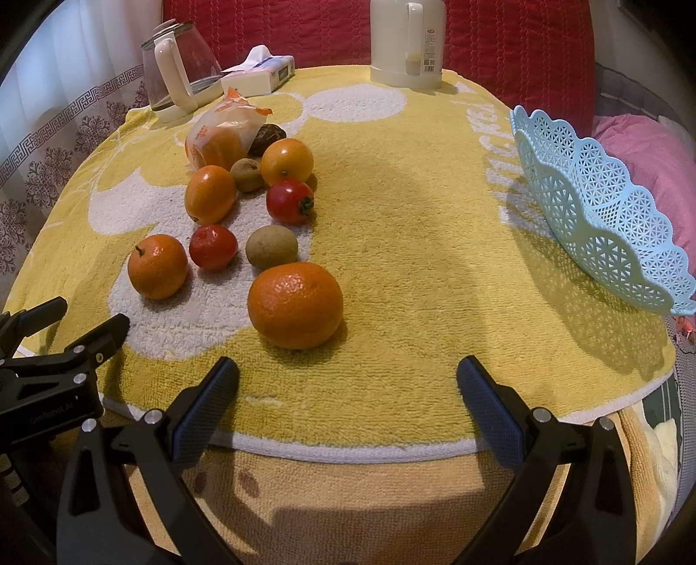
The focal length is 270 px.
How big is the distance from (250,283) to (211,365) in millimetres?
50

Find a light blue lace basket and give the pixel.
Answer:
(609, 217)

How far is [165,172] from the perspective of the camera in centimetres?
22.8

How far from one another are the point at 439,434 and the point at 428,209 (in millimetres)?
134

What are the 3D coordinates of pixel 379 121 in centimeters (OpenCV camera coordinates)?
(3.7, -17.6, 24.7)

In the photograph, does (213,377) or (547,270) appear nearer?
(213,377)

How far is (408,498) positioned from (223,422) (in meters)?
0.081

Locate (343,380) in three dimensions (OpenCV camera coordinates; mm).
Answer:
(-1, 40, 106)

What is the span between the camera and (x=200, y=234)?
13.2cm

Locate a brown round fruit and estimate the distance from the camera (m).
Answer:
(271,246), 0.129 m

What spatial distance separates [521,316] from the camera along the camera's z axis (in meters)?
0.119

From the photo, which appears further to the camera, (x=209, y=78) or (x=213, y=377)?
(x=209, y=78)

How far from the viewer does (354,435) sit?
9.2 cm

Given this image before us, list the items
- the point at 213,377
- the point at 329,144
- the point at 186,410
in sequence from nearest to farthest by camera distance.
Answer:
1. the point at 186,410
2. the point at 213,377
3. the point at 329,144

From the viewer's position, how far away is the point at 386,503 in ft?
0.246

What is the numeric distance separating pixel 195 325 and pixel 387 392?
10.0 cm

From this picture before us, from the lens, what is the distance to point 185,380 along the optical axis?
0.105m

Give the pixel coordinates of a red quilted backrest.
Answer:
[500,39]

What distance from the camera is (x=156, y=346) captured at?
0.379 feet

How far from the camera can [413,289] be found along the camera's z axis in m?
0.131
